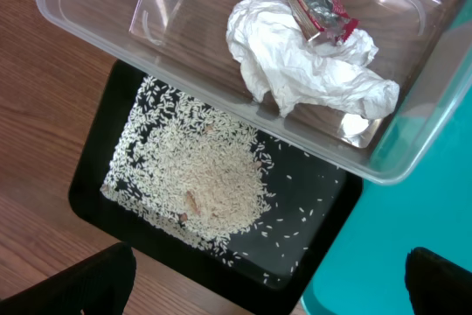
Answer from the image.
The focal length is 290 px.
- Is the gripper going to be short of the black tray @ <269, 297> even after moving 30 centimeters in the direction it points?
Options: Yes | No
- No
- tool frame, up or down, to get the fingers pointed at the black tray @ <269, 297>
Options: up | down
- down
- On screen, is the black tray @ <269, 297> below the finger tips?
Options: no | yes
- yes
